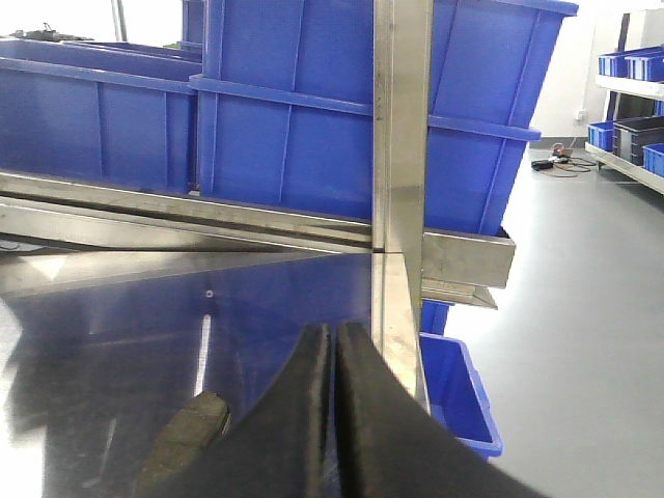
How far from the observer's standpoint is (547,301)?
209.8 cm

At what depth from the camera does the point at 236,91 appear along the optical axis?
26.22 inches

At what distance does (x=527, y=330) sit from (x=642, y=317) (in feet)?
1.509

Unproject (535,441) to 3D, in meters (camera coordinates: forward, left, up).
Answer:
(1.390, -0.550, -0.561)

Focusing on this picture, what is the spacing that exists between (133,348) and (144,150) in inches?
15.64

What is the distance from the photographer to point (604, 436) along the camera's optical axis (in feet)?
4.602

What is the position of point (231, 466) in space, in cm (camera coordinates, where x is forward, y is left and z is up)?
(6.5, 1.2, -2.9)

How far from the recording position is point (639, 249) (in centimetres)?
256.1

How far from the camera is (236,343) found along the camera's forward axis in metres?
0.453

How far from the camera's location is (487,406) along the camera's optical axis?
3.329ft

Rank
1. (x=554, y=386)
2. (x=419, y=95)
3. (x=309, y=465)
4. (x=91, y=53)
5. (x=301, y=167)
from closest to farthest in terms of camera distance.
1. (x=309, y=465)
2. (x=419, y=95)
3. (x=301, y=167)
4. (x=91, y=53)
5. (x=554, y=386)

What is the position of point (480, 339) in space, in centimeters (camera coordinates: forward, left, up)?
(185.9, -54.0, -38.6)

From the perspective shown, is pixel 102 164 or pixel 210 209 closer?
pixel 210 209

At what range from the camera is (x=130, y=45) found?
1.095m

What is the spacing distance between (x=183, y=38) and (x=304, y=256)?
0.816 meters

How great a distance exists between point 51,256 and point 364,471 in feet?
2.216

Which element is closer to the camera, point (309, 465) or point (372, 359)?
point (309, 465)

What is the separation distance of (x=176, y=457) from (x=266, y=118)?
47.7cm

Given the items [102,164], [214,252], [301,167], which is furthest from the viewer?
[102,164]

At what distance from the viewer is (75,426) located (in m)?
0.358

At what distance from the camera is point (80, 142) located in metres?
0.764

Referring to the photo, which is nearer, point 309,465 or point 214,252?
point 309,465

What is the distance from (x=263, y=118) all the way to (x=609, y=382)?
4.807 feet
